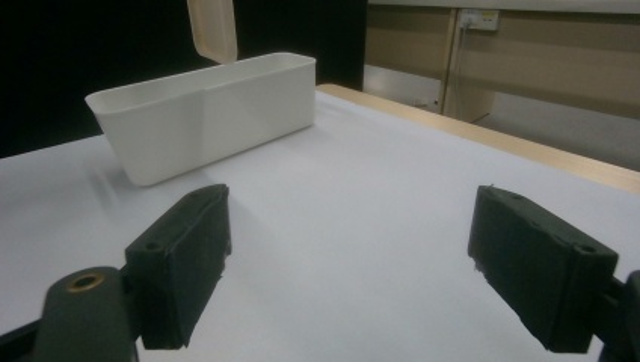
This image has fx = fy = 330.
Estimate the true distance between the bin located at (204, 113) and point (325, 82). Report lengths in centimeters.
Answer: They're about 107.1 centimeters apart.
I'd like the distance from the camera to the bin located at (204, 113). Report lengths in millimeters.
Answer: About 382 millimeters.
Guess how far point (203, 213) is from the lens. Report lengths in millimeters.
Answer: Somewhere near 79 millimeters.
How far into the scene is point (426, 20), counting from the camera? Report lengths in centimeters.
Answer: Around 165.7 centimeters.
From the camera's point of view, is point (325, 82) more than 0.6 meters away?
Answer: yes
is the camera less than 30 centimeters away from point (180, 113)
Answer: no
